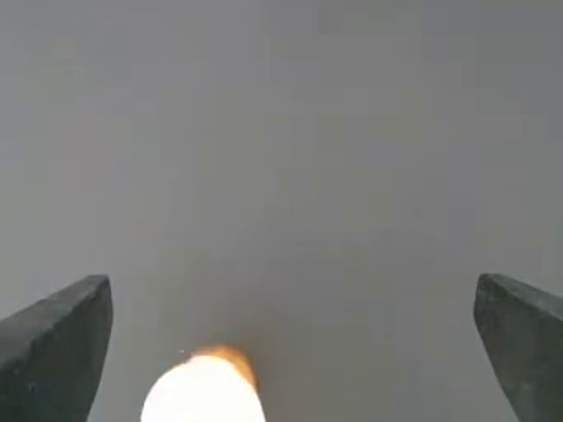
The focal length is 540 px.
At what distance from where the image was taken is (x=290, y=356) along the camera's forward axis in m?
0.27

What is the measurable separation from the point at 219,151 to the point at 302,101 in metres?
0.05

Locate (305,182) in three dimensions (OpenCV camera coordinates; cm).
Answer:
(1.2, -1.5, 27.8)

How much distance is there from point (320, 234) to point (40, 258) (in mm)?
145

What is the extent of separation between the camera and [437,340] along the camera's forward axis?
27.5 cm

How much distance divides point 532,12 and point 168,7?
0.632ft

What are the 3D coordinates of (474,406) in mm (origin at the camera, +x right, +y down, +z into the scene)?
(95, 97, 273)

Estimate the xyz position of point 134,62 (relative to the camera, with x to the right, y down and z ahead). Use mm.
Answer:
(-78, -79, 279)

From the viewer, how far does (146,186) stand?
275mm

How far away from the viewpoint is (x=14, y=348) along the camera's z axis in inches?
2.70

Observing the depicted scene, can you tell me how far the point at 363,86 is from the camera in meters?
0.28

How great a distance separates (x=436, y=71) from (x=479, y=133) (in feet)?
0.13

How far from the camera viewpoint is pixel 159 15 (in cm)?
28.2

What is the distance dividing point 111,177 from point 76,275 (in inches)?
2.11

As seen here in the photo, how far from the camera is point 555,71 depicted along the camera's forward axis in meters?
0.29

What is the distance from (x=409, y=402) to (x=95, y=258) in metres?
0.17

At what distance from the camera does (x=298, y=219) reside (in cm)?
27.7

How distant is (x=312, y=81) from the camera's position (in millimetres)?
282
